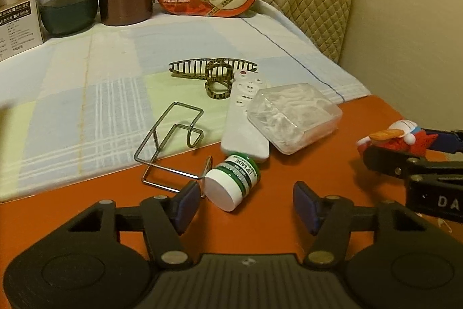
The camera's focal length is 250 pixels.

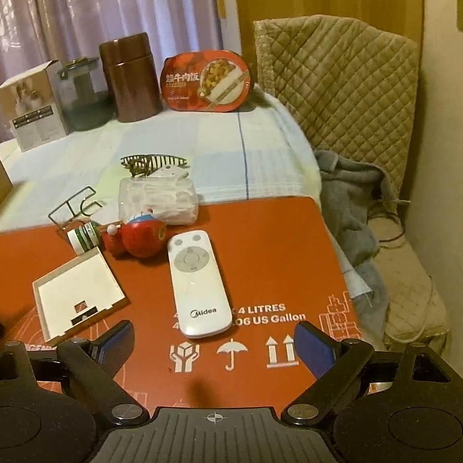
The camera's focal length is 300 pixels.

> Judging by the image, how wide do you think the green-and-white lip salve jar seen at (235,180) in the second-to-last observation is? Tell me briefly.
Probably around 2.9 centimeters.
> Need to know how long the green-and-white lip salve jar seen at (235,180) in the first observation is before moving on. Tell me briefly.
That's around 4.2 centimeters.
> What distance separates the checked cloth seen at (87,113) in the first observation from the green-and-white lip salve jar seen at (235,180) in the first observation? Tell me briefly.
About 17.8 centimeters, straight-line.
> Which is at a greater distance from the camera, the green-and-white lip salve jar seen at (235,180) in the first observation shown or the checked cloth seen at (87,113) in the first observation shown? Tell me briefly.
The checked cloth is deeper.
